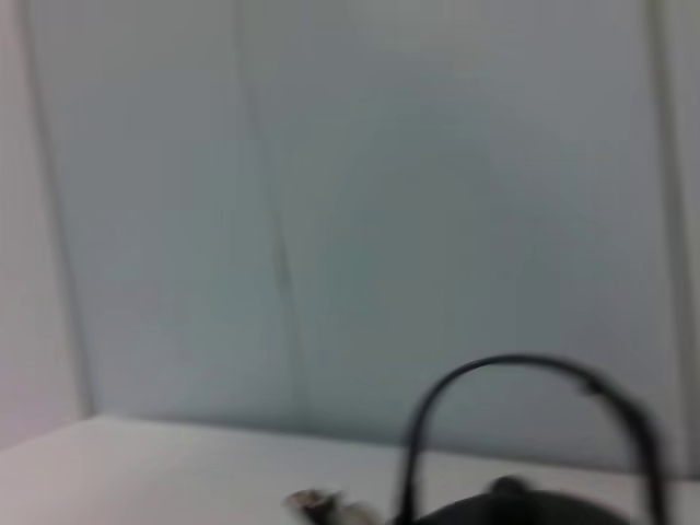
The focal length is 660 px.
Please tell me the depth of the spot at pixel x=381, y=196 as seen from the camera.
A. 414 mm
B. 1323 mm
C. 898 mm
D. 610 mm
D
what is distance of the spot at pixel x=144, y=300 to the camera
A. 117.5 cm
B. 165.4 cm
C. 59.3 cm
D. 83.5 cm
D
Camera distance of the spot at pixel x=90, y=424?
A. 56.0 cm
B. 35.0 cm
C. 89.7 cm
C
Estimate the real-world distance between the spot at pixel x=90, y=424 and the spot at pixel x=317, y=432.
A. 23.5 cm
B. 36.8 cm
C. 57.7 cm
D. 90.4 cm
B
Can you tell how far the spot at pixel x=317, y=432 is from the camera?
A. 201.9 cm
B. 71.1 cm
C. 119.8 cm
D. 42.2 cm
B
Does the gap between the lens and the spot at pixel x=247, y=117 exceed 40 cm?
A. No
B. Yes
B
